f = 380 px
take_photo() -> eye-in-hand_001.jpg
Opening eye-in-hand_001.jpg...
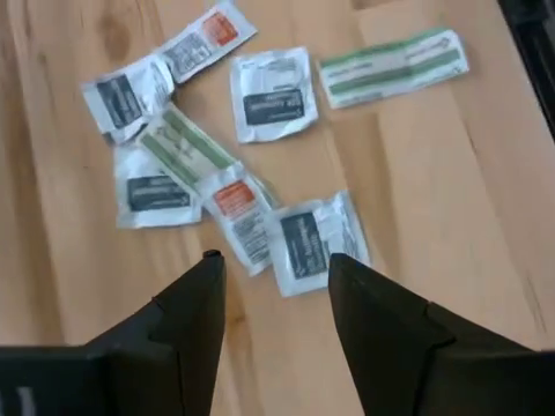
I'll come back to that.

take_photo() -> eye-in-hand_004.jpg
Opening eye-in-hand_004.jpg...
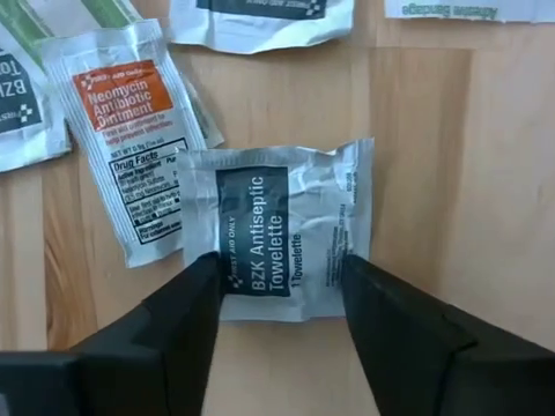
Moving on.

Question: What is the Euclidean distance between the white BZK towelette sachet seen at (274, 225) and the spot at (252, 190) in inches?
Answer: 0.5 inches

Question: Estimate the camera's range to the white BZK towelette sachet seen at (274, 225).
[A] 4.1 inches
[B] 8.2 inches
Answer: A

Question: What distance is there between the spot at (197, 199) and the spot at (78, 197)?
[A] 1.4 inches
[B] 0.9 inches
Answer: A

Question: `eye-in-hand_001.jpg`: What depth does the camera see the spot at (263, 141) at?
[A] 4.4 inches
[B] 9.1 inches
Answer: B

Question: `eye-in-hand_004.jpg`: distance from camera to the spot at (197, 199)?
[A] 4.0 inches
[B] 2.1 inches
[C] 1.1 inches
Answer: A

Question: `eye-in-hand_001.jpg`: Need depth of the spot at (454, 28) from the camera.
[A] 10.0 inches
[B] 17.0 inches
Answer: A

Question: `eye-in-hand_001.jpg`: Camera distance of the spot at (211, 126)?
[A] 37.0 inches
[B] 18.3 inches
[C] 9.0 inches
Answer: C

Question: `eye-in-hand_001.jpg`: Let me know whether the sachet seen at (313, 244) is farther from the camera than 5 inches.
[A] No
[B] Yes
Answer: B

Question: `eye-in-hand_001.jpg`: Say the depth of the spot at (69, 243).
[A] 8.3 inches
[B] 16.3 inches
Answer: A

